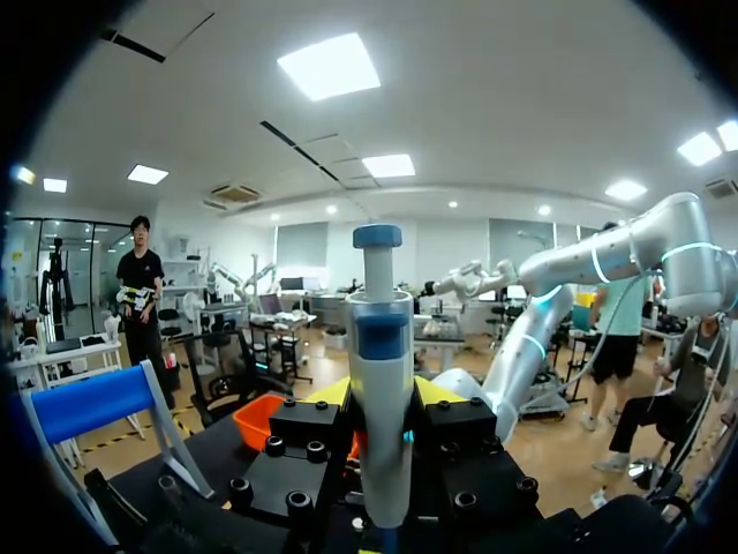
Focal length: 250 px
Does the spot at pixel (453, 361) fall at a range of less than 6 m from the camera?
1: No 2: Yes
Answer: 2
checking depth order, the spot at pixel (227, 276) or the spot at pixel (446, 211) nearer the camera?
1: the spot at pixel (227, 276) 2: the spot at pixel (446, 211)
Answer: 1
The spot at pixel (246, 436): less than 0.7 m from camera?
1: No 2: Yes
Answer: 2
does the spot at pixel (218, 149) exceed 3.5 m in distance from the camera
1: Yes 2: No
Answer: 2
Work out whether the spot at pixel (475, 332) or the spot at pixel (285, 122) is the more distant one.
1: the spot at pixel (475, 332) 2: the spot at pixel (285, 122)
Answer: 1
How far apart are the spot at pixel (246, 436) and the spot at pixel (227, 276) in real space, point to point?
1: 5.39 m 2: 24.74 m 3: 11.55 m 4: 2.52 m
Answer: 4
Tell me how far it is between the spot at pixel (453, 361) and the spot at pixel (285, 122).
1: 1.43 m 2: 2.25 m 3: 0.91 m 4: 3.52 m
Answer: 4
